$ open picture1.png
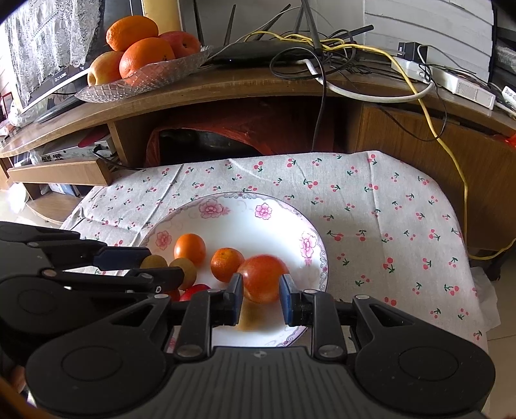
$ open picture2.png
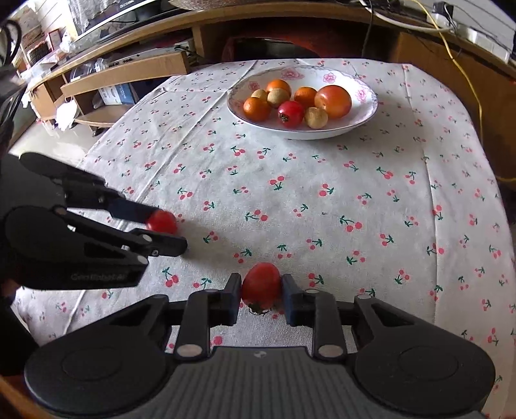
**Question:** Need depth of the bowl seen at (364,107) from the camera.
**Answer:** 24.6 cm

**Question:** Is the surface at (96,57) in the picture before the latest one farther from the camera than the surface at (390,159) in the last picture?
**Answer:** Yes

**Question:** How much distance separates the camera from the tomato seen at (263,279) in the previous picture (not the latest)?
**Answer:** 17.6 cm

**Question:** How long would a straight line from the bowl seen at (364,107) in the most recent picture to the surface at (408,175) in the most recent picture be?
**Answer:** 10.3 cm

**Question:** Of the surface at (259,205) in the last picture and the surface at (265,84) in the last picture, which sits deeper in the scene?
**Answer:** The surface at (265,84) in the last picture

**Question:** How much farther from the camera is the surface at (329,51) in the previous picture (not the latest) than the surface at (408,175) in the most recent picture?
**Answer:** 12.3 cm

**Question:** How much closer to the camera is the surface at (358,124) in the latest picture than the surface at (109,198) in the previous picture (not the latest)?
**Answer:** 13.7 cm

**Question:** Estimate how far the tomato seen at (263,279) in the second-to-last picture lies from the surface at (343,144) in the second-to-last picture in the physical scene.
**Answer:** 36.2 cm

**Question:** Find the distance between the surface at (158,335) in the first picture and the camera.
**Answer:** 6.8 cm

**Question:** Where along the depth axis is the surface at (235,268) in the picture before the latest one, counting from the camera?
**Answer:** 20.3 cm

